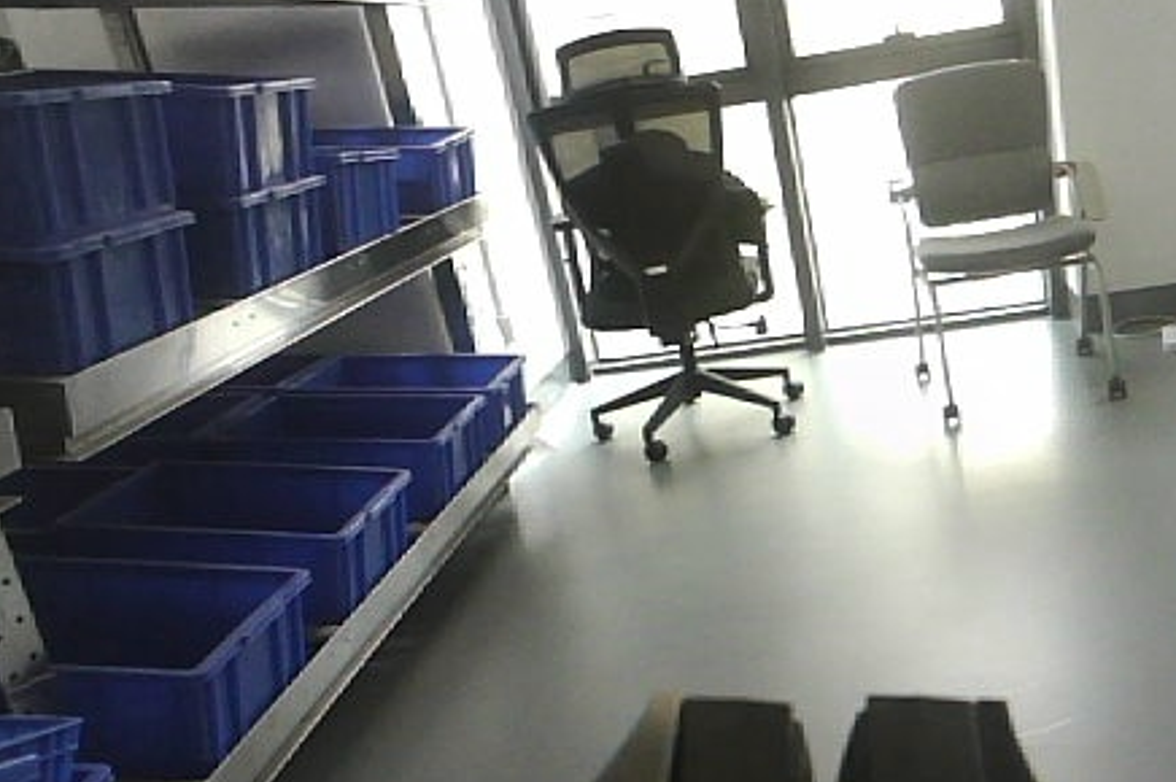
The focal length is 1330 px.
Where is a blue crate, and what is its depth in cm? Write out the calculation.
Position in the image: (168, 694)
Opposite edges: (53, 666), (293, 676)
Size in pixels = √((293 − 53)² + (676 − 666)²) = 240 px
True size ≈ 34.4 cm
Distance from the camera = focal length × true size ÷ size in pixels = 1330 × 34.4 ÷ 240 = 190.6 cm
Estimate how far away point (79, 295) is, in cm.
165.0
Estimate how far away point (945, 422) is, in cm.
361.6
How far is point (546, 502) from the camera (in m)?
3.513
